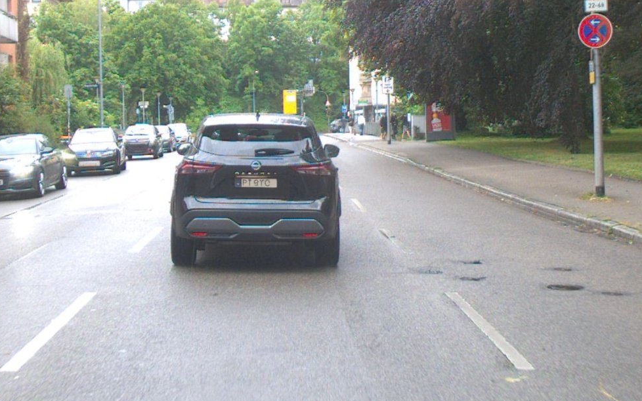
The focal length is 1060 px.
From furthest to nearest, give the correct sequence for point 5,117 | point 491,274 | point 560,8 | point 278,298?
point 5,117, point 560,8, point 491,274, point 278,298

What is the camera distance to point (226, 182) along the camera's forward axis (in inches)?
417

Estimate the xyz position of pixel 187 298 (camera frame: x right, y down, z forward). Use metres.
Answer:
(-1.18, 0.83, 9.46)

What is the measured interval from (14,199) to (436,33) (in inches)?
653

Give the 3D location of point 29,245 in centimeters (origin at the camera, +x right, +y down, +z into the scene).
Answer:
(-382, 56, 1389)

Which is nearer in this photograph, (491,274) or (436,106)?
(491,274)

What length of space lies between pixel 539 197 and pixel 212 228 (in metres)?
11.3

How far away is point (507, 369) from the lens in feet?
22.1

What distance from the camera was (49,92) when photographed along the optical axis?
220 feet

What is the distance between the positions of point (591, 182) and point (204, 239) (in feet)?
48.3

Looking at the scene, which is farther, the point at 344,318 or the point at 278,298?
the point at 278,298

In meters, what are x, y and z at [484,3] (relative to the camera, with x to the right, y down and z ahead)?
(5.05, -5.79, 32.42)

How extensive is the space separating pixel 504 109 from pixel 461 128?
36.8ft

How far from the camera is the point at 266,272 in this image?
35.7ft

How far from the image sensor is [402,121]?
67.3m

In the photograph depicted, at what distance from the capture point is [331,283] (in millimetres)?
10344

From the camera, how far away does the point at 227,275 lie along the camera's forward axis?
1084cm

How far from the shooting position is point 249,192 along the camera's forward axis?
34.8 feet

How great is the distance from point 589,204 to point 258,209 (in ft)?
30.6

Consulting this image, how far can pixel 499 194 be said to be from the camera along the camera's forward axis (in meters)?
23.2

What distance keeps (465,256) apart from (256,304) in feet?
12.9

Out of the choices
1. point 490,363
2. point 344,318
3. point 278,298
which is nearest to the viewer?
point 490,363

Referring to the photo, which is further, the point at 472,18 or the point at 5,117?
the point at 5,117
